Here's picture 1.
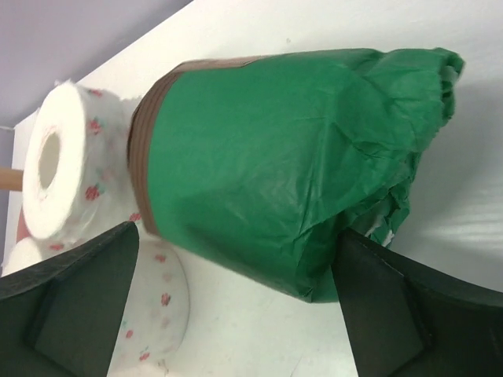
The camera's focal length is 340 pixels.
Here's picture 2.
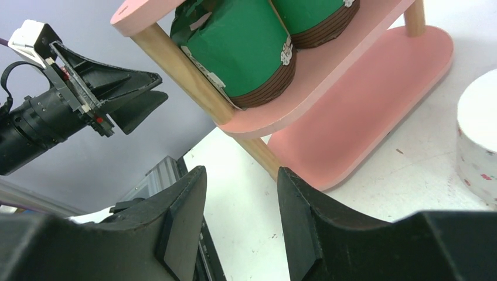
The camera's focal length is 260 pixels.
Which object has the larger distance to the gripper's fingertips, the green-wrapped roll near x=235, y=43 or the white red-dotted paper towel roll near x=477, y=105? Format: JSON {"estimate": "white red-dotted paper towel roll"}
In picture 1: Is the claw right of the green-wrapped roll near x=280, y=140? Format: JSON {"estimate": false}
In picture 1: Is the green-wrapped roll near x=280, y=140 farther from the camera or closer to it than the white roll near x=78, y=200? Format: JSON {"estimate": "closer"}
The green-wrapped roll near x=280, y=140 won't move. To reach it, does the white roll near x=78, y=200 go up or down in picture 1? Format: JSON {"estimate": "up"}
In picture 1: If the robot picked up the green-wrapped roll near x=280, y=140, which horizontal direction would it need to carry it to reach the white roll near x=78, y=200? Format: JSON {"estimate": "left"}
